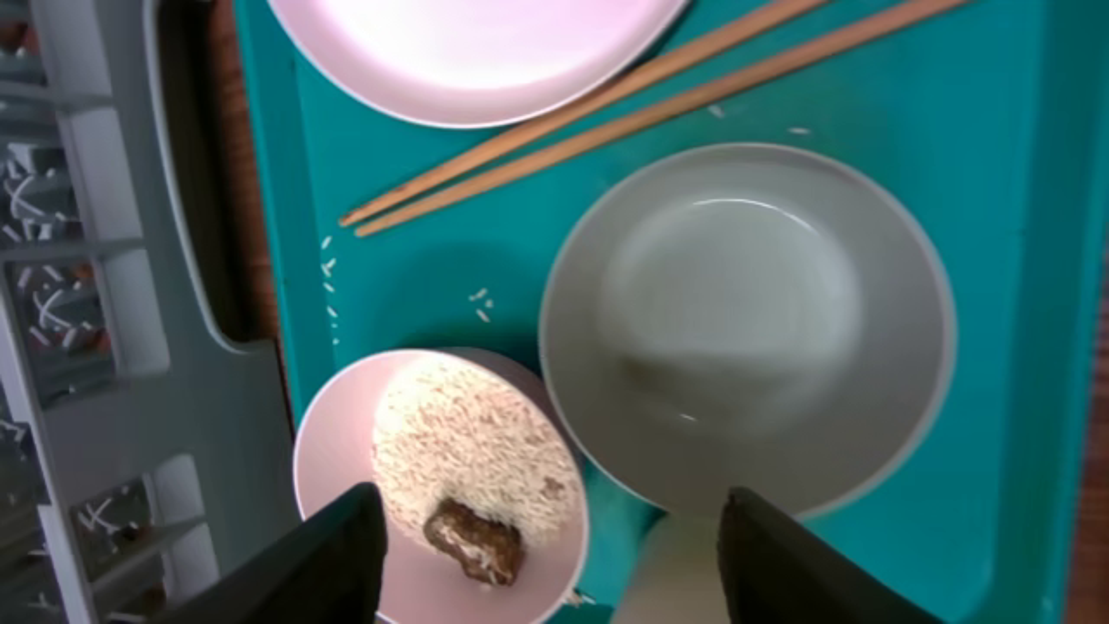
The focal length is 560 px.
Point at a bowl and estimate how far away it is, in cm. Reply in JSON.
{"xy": [749, 321], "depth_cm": 21.0}
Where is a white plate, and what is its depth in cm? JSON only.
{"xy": [456, 63], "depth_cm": 21.5}
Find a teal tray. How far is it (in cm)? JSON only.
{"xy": [960, 106], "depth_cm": 18.4}
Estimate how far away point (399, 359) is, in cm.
22.1
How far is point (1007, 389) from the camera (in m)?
0.196
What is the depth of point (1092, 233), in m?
0.172
